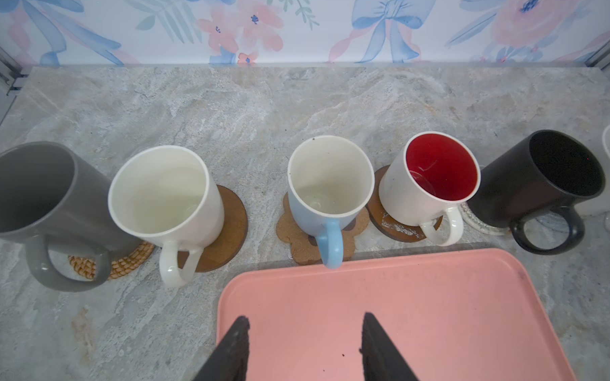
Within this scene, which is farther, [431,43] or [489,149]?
[431,43]

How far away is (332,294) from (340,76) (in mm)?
349

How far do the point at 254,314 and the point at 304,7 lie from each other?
43.4 centimetres

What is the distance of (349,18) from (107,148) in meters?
0.43

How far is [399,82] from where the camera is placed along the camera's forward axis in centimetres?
42.2

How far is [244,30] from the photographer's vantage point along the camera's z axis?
39.8 centimetres

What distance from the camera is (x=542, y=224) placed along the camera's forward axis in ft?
1.03

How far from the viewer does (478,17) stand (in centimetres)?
41.8

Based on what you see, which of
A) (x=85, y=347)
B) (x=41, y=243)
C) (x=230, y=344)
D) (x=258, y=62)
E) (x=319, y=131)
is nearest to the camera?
(x=230, y=344)

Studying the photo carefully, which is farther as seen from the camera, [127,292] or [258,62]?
[258,62]

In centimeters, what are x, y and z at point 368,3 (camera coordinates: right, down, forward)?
(10.5, -29.0, 38.5)

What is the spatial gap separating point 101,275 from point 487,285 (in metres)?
0.43

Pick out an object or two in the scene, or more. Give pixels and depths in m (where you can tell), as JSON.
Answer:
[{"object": "red-inside cup", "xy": [434, 175], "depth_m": 0.299}, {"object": "black cup", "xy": [536, 186], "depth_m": 0.252}, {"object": "light blue cup", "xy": [327, 186]}, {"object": "brown round", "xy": [392, 228], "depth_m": 0.294}, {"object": "cream-white cup", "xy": [164, 197], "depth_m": 0.243}, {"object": "grey cup", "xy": [27, 189]}]

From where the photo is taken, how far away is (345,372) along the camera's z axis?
234 millimetres

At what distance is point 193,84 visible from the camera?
389mm

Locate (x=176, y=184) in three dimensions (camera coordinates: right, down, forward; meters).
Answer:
(-0.138, -0.006, 0.243)

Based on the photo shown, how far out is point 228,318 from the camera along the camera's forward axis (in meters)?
0.25

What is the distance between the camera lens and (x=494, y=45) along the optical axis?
0.46m
